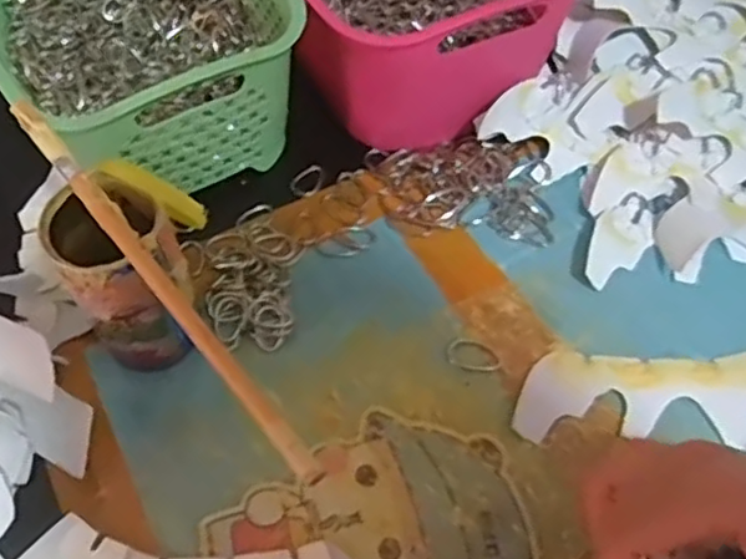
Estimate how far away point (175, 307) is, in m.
0.366
